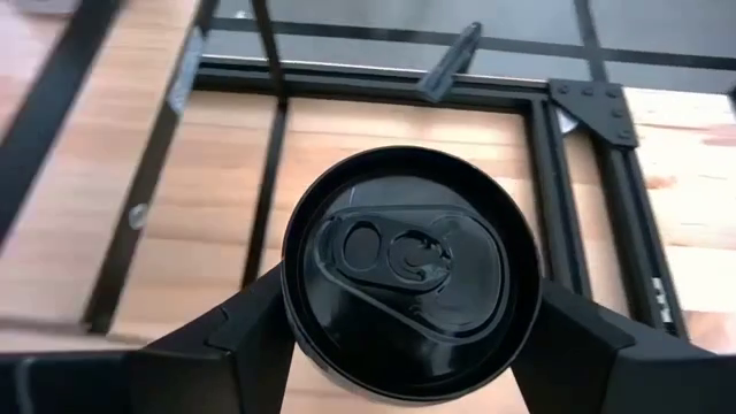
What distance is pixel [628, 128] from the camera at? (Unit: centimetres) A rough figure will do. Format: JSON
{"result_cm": 29}
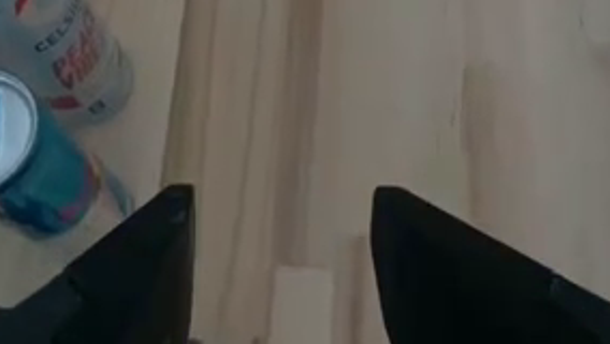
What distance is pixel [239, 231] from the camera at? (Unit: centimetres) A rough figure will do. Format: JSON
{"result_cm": 52}
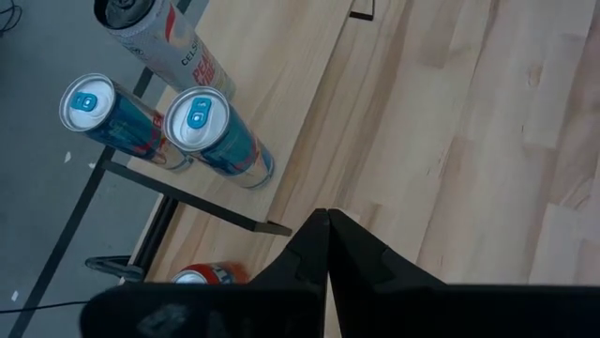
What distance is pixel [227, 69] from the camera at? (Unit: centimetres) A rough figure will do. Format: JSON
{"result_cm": 39}
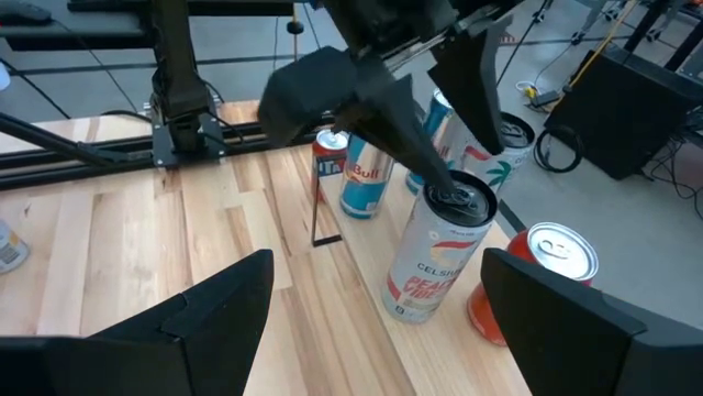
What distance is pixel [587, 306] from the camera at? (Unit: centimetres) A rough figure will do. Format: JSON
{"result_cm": 7}
